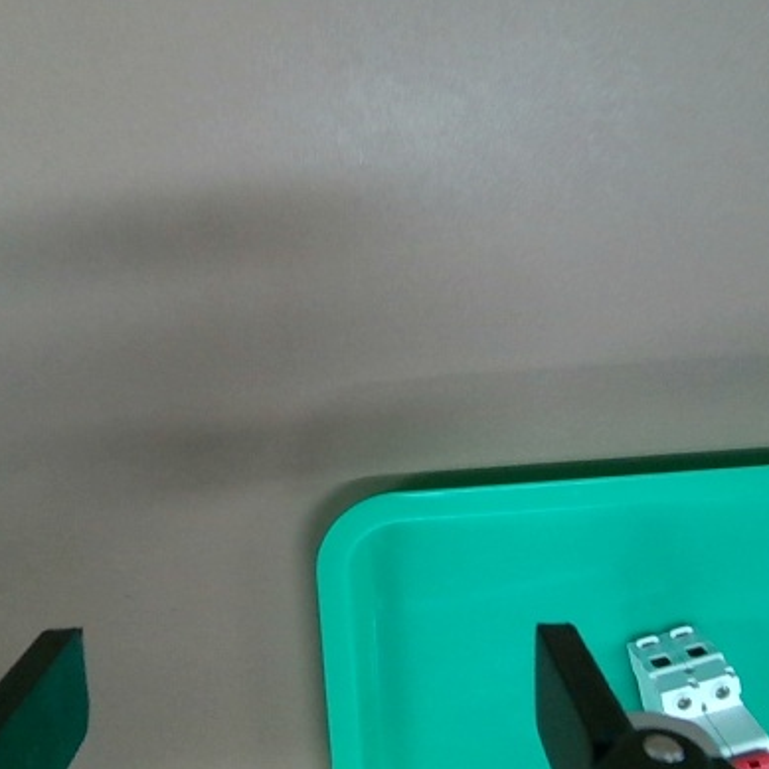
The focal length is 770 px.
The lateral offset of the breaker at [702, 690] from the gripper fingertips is 16.4 cm to the right.
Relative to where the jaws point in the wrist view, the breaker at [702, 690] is 10.6 cm down.
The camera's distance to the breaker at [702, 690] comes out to 33.7 cm.
